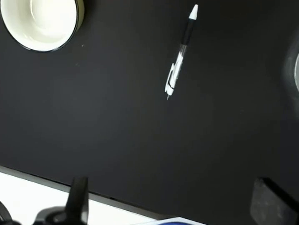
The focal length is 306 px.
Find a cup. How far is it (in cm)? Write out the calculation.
Pixel: (45, 23)
Edges: (5, 25), (77, 25)
Span in pixels = 77 − 5 = 72 px
Actual span ≈ 8.8 cm
Depth = focal length × actual span / span in pixels = 306 × 8.8 / 72 = 37.4 cm
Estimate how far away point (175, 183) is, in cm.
57.7
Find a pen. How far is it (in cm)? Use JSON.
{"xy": [175, 71], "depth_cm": 47.0}
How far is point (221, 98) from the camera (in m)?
0.491
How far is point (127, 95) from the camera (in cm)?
49.7
